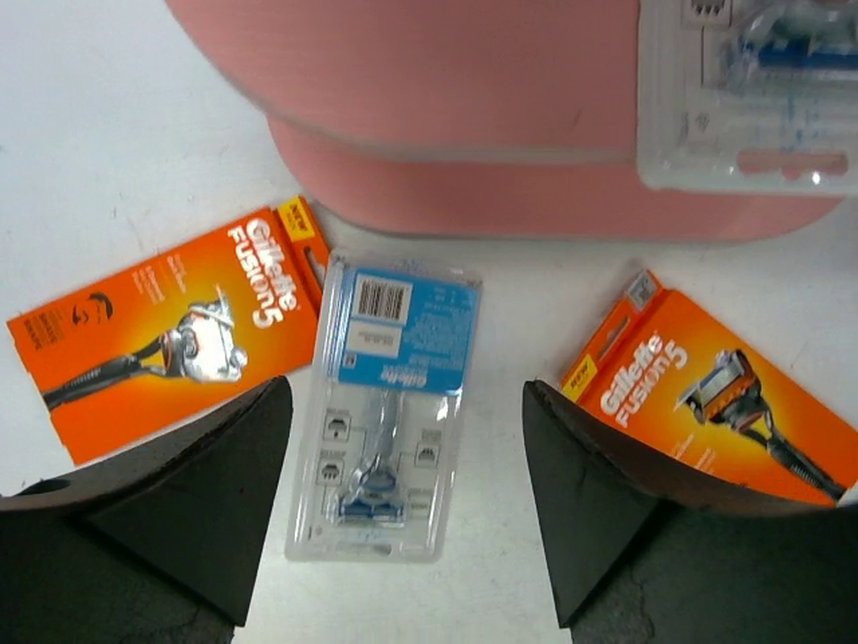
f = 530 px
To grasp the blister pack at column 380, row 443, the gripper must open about 99 mm.
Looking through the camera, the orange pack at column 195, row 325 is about 323 mm away.
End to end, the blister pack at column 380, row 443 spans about 201 mm.
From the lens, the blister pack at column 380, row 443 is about 343 mm away.
